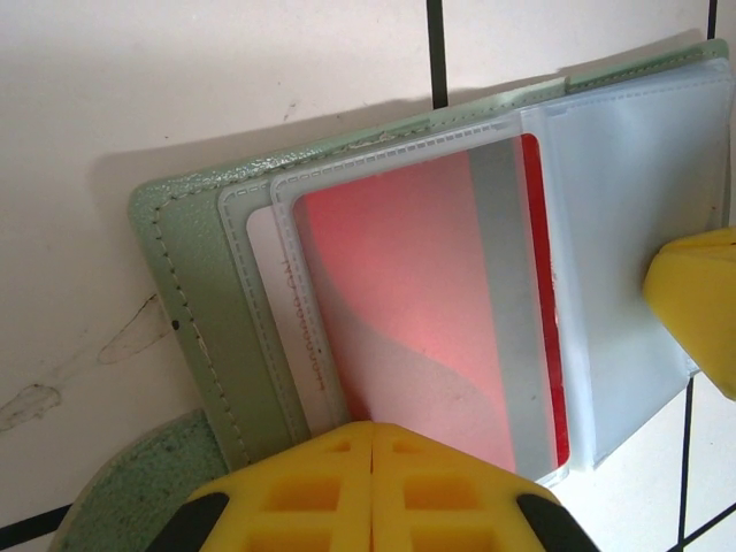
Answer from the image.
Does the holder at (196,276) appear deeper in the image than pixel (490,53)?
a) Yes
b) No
b
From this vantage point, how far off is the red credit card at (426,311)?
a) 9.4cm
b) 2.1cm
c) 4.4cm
a
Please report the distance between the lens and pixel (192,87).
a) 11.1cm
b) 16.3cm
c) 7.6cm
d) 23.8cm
c
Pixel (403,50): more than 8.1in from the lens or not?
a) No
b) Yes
a
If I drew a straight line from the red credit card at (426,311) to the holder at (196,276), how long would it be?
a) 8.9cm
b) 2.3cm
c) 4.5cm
c
